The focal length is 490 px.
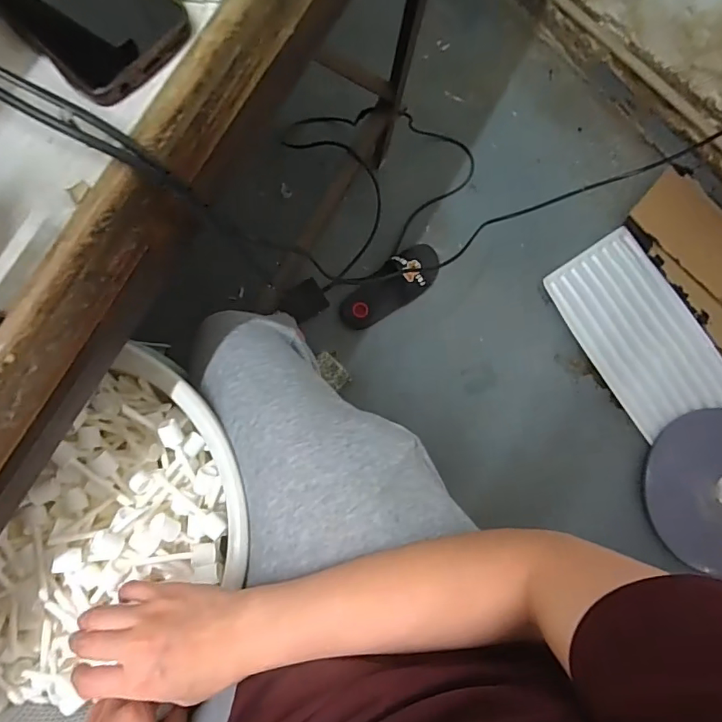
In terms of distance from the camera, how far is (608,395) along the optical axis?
3.440ft

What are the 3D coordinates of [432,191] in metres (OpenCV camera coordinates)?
(0.154, -0.367, 1.068)

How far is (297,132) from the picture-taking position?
39.73 inches

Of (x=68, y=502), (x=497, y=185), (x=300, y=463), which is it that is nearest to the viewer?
(x=300, y=463)

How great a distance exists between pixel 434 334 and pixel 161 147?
781mm

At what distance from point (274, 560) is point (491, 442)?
691mm

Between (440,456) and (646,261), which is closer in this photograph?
(440,456)

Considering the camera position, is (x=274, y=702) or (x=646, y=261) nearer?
(x=274, y=702)

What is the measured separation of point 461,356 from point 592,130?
631 mm

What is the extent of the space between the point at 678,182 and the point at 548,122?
12.97 inches

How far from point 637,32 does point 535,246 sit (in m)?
0.472

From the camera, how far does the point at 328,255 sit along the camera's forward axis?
975mm

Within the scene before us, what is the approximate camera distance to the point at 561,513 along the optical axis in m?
0.967

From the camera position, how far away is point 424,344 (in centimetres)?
101.6

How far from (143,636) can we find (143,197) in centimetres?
29.0

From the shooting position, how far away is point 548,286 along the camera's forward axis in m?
1.060

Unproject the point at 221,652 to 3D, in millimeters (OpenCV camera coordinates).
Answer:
(-94, 196, 331)

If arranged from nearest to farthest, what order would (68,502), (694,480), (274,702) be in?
1. (274,702)
2. (68,502)
3. (694,480)

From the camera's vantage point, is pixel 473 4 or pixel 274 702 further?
pixel 473 4

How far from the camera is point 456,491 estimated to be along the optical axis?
3.195 feet

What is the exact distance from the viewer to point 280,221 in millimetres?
1090

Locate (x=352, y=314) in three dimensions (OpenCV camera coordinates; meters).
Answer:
(-0.018, -0.095, 1.005)

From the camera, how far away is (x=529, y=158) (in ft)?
3.622
